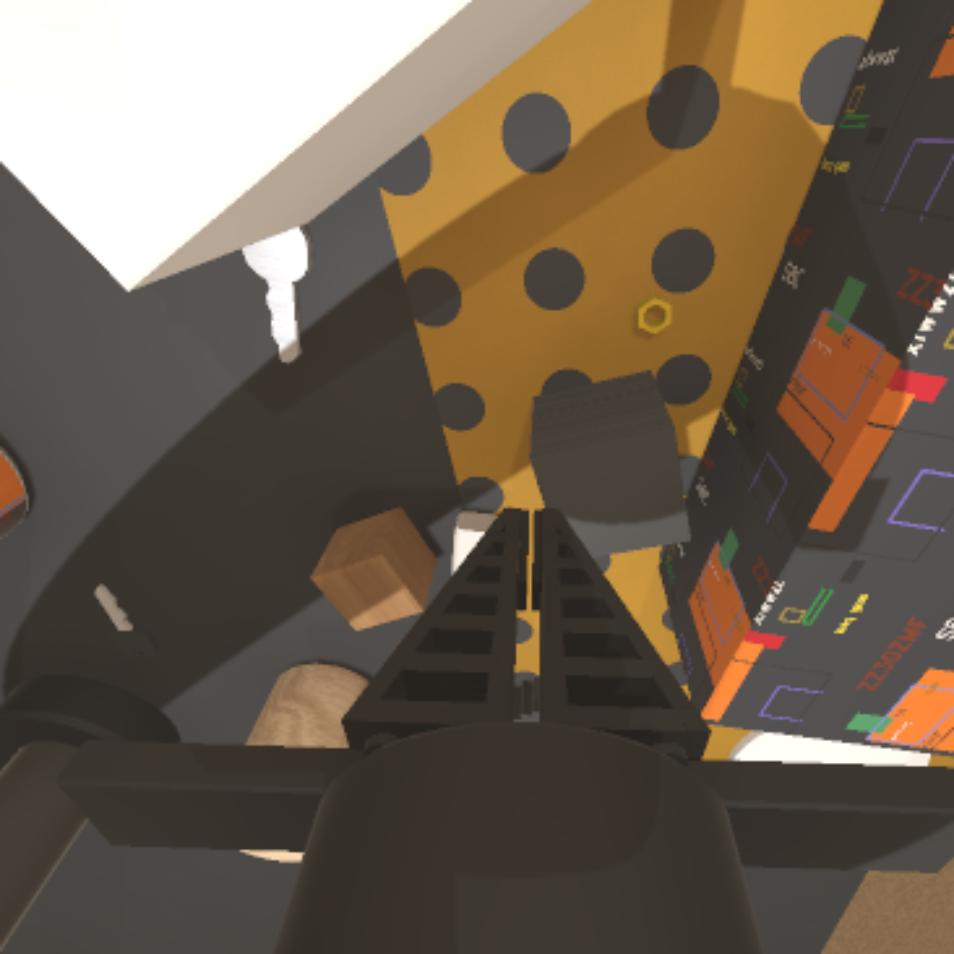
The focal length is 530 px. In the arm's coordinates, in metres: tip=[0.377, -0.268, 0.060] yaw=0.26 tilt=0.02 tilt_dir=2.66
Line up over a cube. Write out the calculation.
Cube: at (611, 465)
Spot straight below the gripper: (536, 409)
Error right in the picture ~ 0.022 m
Error up in the picture ~ 0.004 m
Picture right, in the arm's axes = (cos(yaw), sin(yaw)) = (cos(0.26), sin(0.26)) = (0.966, 0.257)
Picture up, in the arm's axes = (-sin(yaw), cos(yaw)) = (-0.257, 0.966)
Move = error right * picture right + error up * picture up = 0.022 * (0.966, 0.257) + 0.004 * (-0.257, 0.966) = (0.020, 0.010) m
Goal = tip + move = (0.377, -0.268) + (0.020, 0.010) = (0.397, -0.258) m
Length of the move = sqrt(0.020**2 + 0.010**2) = 0.022 m
Lined up before moving (within 0.02 m)? 0.022 >= 0.02, so no
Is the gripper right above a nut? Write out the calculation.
Nut: at (658, 324)
Spot straight below the gripper: (536, 409)
Error right in the picture ~ 0.036 m
Error up in the picture ~ 0.032 m
Picture right, in the arm's axes = (cos(yaw), sin(yaw)) = (cos(0.26), sin(0.26)) = (0.966, 0.257)
Picture up, in the arm's axes = (-sin(yaw), cos(yaw)) = (-0.257, 0.966)
Move = error right * picture right + error up * picture up = 0.036 * (0.966, 0.257) + 0.032 * (-0.257, 0.966) = (0.027, 0.040) m
Goal = tip + move = (0.377, -0.268) + (0.027, 0.040) = (0.404, -0.228) m
Length of the move = sqrt(0.027**2 + 0.040**2) = 0.048 m
Lined up (within 0.02 m)? 0.048 >= 0.02, so no
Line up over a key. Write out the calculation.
Key: at (282, 277)
Spot straight below the gripper: (536, 409)
Error right in the picture ~ -0.079 m
Error up in the picture ~ 0.043 m
Picture right, in the arm's axes = (cos(yaw), sin(yaw)) = (cos(0.26), sin(0.26)) = (0.966, 0.257)
Picture up, in the arm's axes = (-sin(yaw), cos(yaw)) = (-0.257, 0.966)
Move = error right * picture right + error up * picture up = -0.079 * (0.966, 0.257) + 0.043 * (-0.257, 0.966) = (-0.087, 0.021) m
Goal = tip + move = (0.377, -0.268) + (-0.087, 0.021) = (0.290, -0.247) m
Length of the move = sqrt((-0.087)**2 + 0.021**2) = 0.089 m
Lined up before moving (within 0.02 m)? 0.089 >= 0.02, so no
